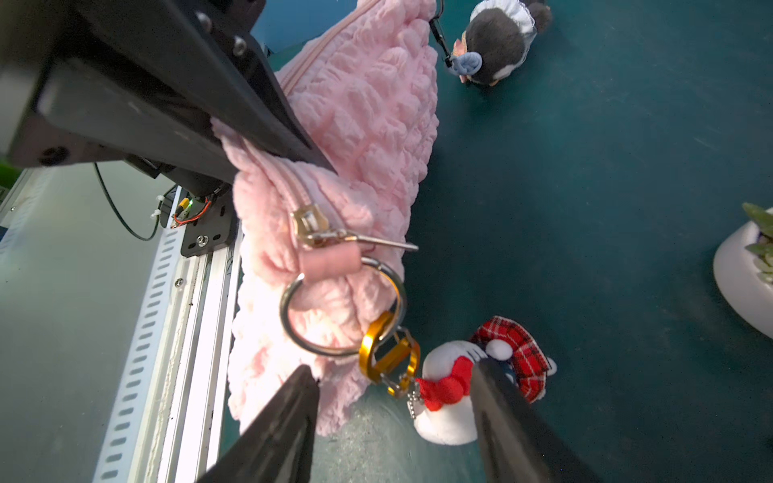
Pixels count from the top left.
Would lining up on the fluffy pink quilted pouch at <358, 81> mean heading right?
no
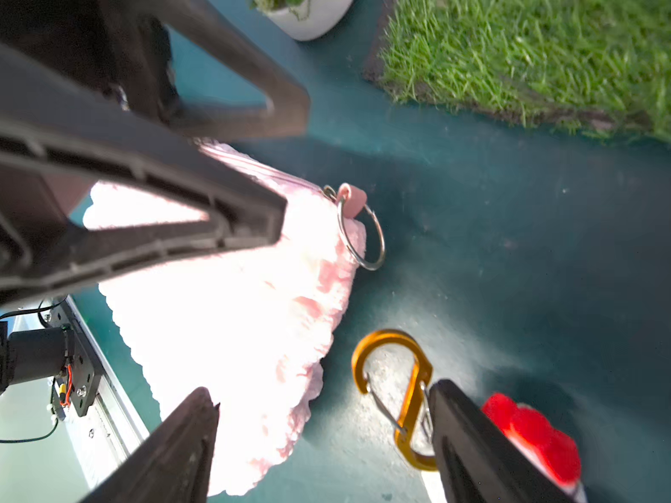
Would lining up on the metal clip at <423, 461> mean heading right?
yes
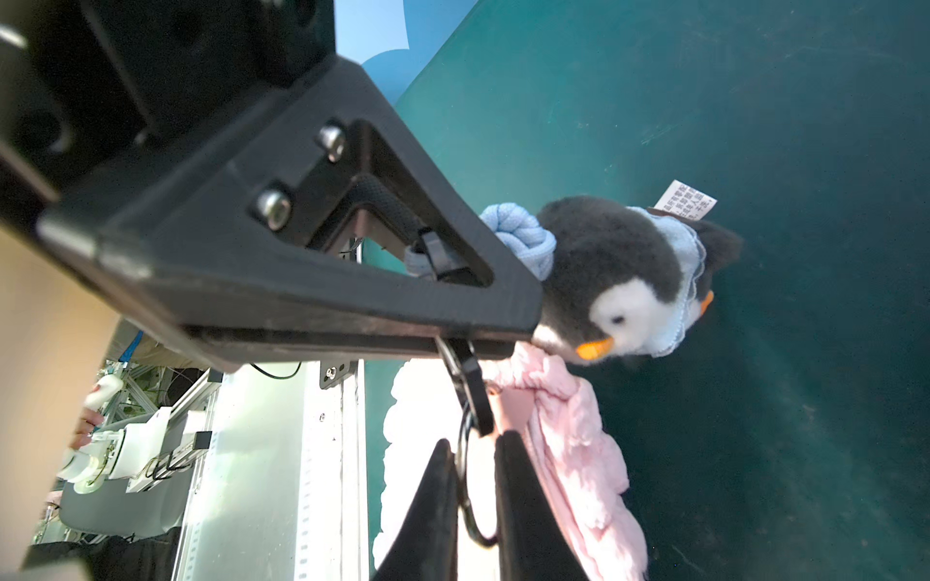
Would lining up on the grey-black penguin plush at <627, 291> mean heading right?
yes
